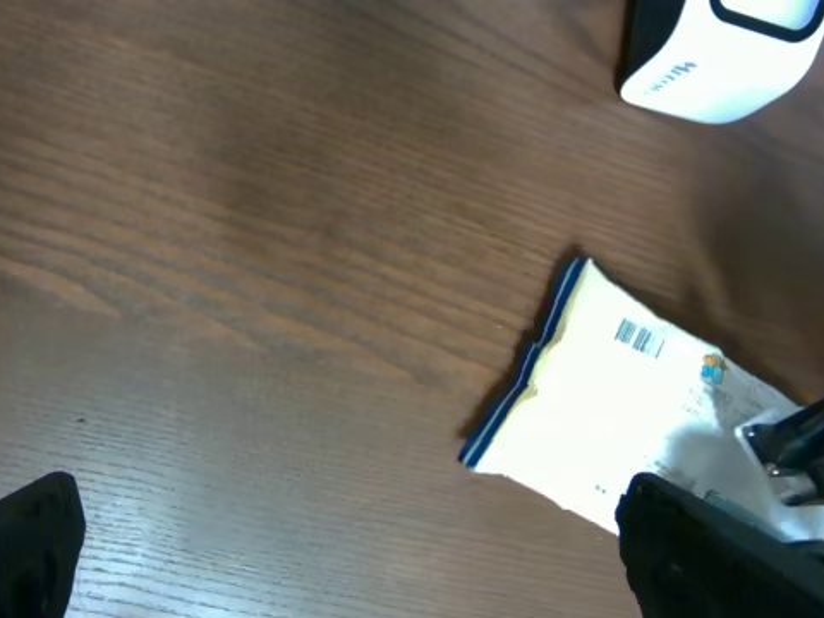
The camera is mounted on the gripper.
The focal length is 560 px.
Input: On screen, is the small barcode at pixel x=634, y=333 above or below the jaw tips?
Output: above
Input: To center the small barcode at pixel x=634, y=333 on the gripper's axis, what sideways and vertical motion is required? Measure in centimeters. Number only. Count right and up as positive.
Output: 16.6, -8.0
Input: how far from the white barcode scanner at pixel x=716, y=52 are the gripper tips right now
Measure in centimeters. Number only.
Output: 33.6
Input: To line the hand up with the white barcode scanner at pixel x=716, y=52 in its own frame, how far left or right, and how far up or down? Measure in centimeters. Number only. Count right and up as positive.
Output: 20.1, 6.6
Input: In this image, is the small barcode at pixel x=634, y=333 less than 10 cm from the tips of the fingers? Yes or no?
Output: no
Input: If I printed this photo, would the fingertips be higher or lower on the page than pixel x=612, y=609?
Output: higher
